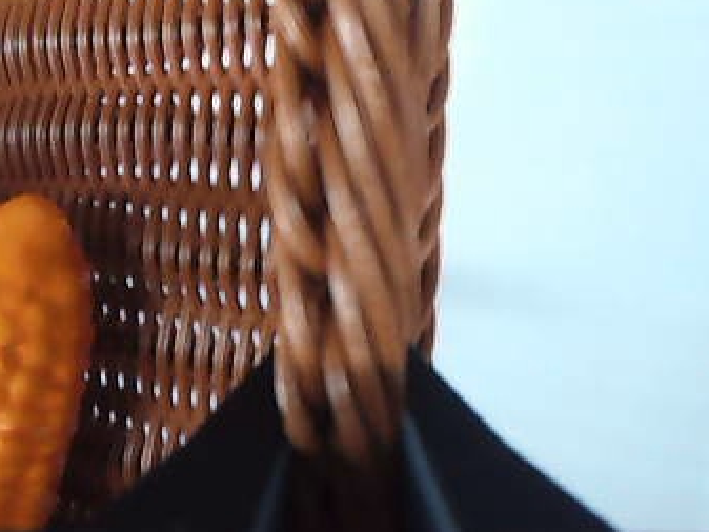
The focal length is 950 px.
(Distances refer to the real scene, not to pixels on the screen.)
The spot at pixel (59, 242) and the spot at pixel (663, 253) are 18.7 cm apart.
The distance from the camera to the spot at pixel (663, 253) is 29.9 cm.
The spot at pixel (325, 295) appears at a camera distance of 10.4 cm.
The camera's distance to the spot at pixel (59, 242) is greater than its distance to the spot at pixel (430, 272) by 7.6 cm.
